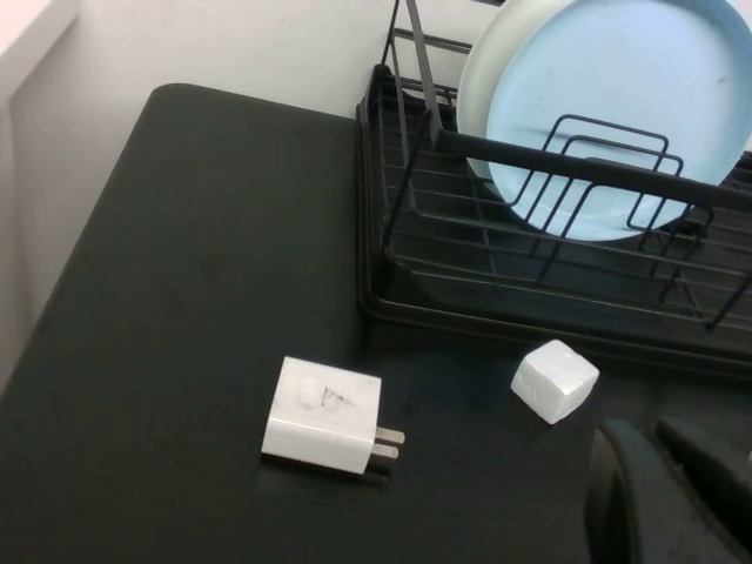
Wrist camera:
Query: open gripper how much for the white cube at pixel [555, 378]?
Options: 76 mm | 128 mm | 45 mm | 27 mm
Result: 45 mm
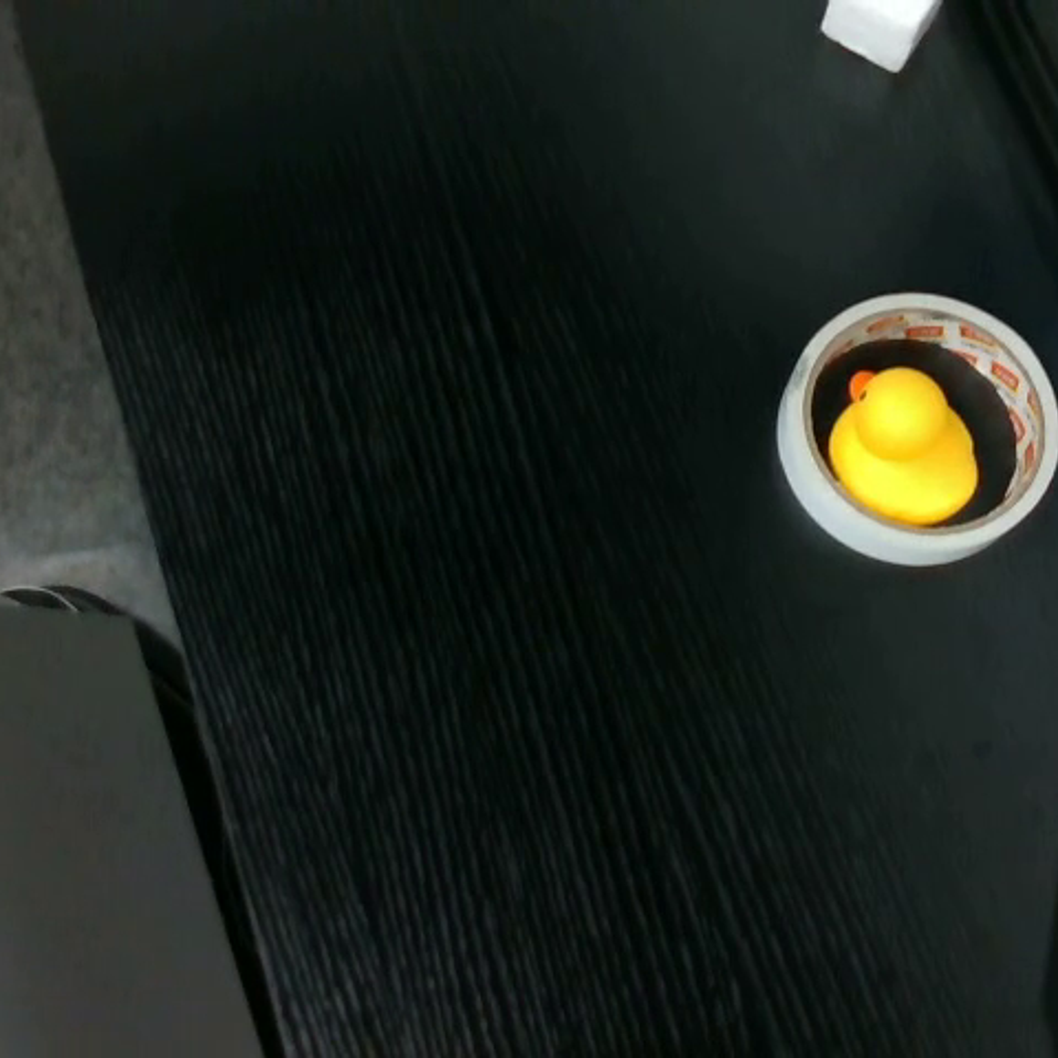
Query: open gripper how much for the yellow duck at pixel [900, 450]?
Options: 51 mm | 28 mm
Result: 51 mm
